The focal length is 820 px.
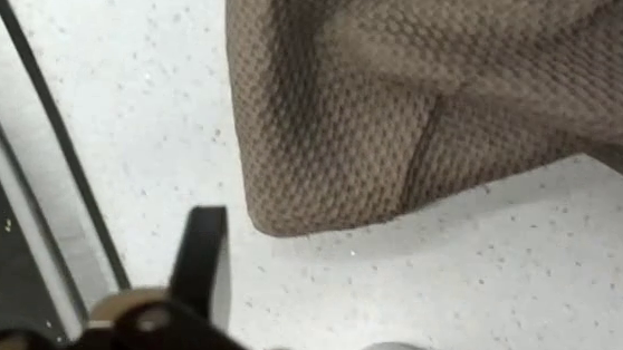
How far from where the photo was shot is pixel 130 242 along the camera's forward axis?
416 millimetres

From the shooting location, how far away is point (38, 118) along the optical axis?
39.5cm

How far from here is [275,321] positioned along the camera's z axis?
41.8 centimetres

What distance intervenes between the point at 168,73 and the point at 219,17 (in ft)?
0.124

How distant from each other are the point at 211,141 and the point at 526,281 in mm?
160

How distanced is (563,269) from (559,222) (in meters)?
0.024

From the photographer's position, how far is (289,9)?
12.89 inches

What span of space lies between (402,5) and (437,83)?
0.117 ft

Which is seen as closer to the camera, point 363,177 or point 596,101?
point 596,101

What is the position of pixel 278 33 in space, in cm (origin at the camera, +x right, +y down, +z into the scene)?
(-1.3, -5.7, 33.0)

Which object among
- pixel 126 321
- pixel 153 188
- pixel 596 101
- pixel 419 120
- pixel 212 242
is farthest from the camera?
pixel 153 188

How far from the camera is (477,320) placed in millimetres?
395

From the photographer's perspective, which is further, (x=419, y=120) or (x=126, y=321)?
(x=419, y=120)

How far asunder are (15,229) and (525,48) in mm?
292

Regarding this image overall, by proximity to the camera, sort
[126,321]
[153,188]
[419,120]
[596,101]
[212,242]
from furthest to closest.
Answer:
[153,188]
[419,120]
[596,101]
[212,242]
[126,321]

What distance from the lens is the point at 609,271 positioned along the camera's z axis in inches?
14.64

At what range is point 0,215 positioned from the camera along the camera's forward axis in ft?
1.467

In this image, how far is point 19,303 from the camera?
47.4cm

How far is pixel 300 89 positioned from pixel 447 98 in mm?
61

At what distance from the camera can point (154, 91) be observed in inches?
14.97

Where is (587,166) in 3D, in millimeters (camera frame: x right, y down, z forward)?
(118, -4, 355)

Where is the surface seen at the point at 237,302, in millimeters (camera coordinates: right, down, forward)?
(-38, 65, 418)
